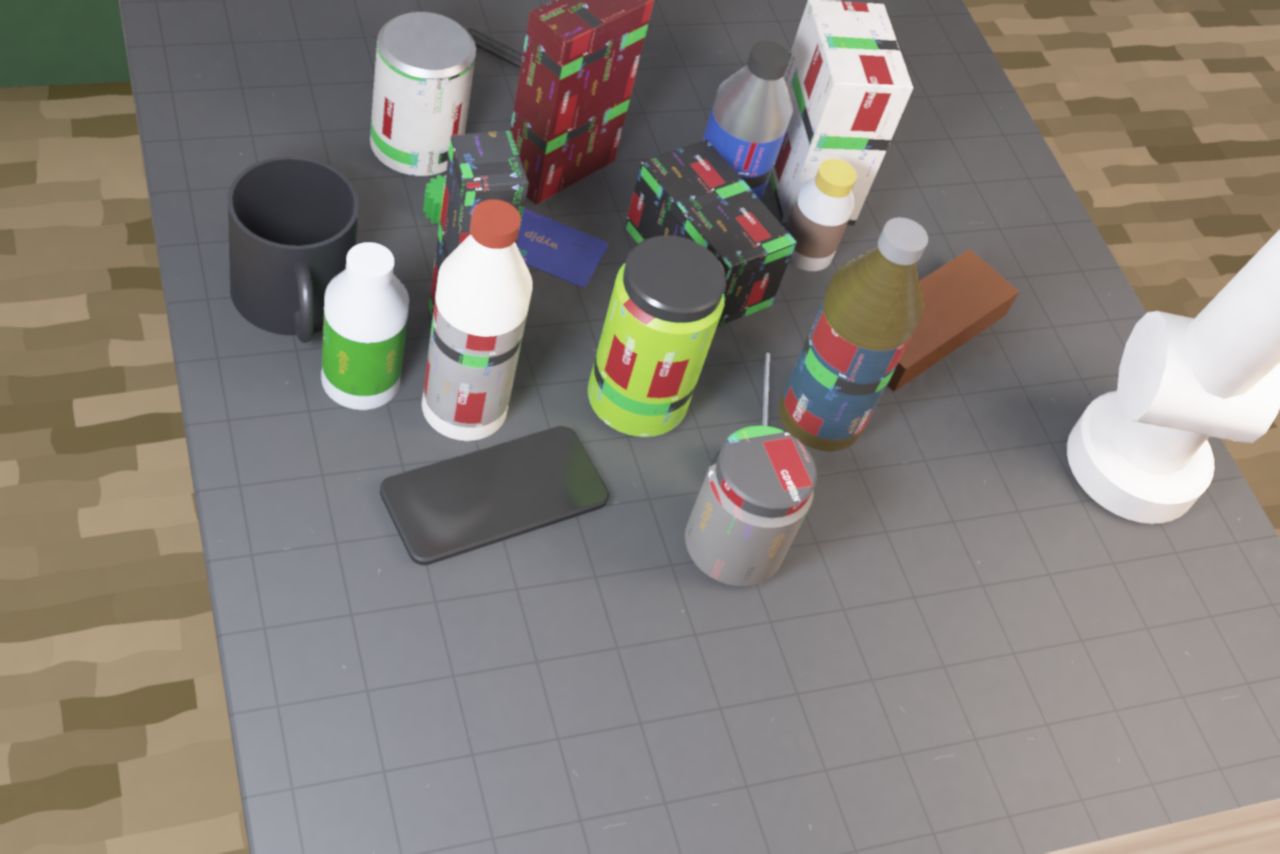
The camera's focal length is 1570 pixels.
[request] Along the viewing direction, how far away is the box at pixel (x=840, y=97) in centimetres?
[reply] 119cm
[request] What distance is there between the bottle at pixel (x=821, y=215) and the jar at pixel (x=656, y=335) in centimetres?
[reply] 24cm
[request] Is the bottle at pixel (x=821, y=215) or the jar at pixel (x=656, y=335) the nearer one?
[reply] the jar
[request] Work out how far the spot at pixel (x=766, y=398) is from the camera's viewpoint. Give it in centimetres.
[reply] 118cm
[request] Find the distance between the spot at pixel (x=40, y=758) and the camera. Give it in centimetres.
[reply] 162cm
